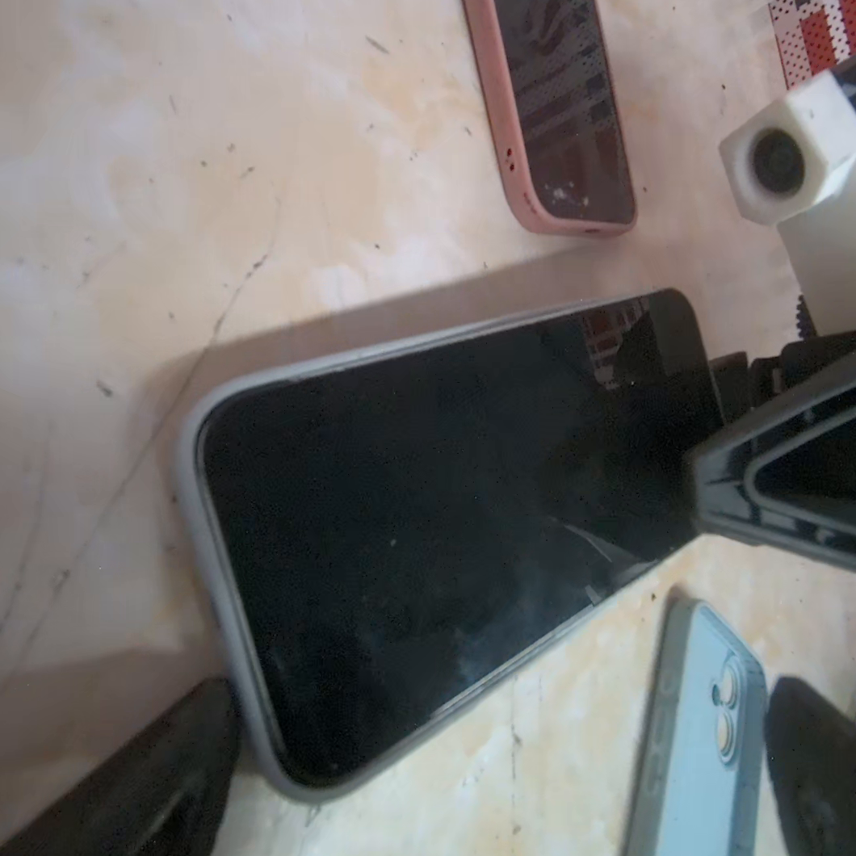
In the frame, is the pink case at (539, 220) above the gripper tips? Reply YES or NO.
YES

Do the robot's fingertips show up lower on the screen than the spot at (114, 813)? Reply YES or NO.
NO

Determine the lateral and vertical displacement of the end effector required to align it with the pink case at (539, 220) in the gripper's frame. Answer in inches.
0.6 inches right, 2.3 inches up

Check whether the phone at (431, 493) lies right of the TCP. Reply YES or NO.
NO

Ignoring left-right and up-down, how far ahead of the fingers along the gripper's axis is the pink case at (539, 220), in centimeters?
roughly 12.3 centimeters

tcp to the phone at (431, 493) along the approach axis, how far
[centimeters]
roughly 3.7 centimeters

